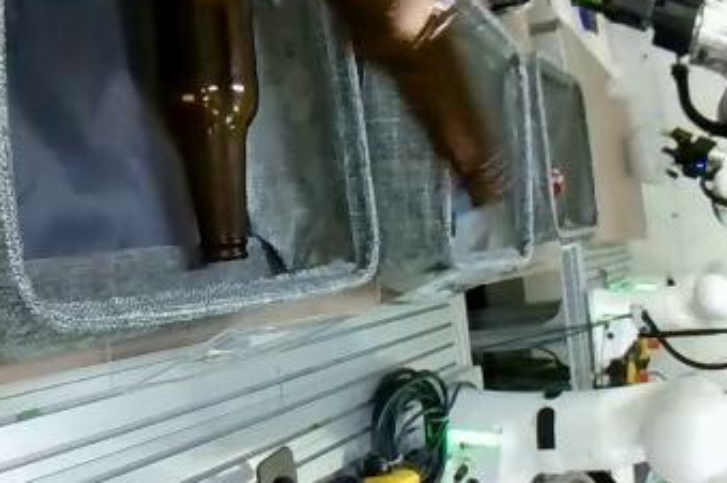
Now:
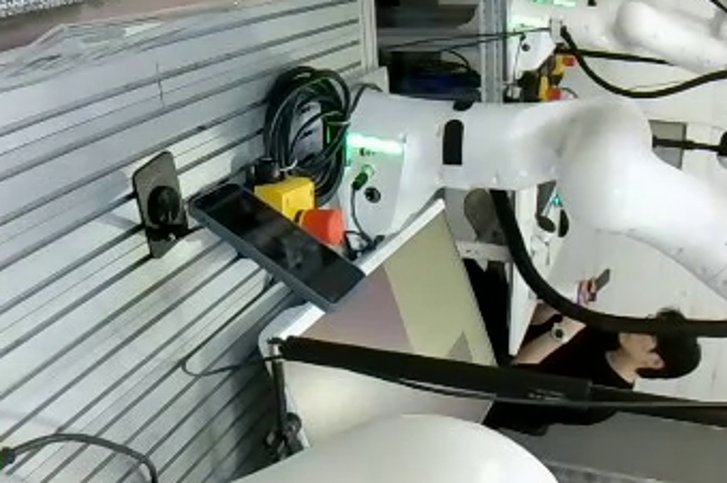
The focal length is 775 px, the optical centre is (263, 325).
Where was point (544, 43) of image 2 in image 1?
[627, 330]
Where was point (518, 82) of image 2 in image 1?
[606, 370]
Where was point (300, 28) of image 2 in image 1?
[401, 334]
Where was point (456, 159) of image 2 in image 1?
[550, 443]
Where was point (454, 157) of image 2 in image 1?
[547, 441]
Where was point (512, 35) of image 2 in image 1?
[596, 325]
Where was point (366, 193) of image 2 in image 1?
out of view
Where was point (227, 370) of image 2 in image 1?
out of view
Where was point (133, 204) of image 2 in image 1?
out of view
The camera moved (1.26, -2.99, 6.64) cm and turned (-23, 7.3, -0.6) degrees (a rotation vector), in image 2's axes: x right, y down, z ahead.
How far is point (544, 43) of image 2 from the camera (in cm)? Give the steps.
In image 1: (627, 330)
Lens distortion: too large to triangulate
Estimated depth ≈ 187.3 cm
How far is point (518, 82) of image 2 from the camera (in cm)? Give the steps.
In image 1: (606, 370)
Lens distortion: too large to triangulate
Estimated depth ≈ 196.6 cm
